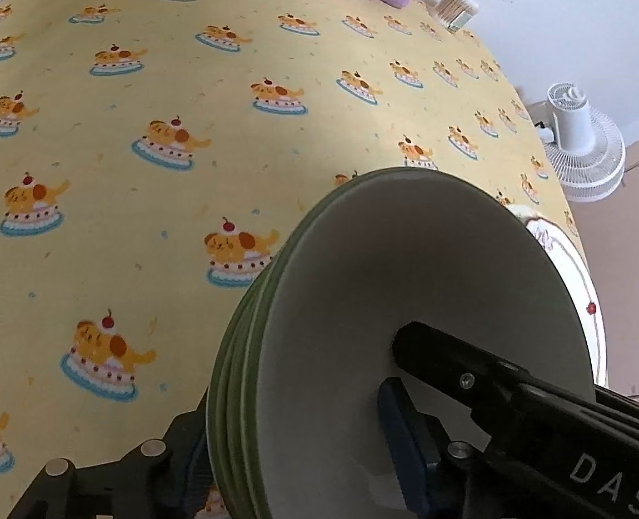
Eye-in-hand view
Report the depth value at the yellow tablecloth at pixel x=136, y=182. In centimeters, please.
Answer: 15.3 cm
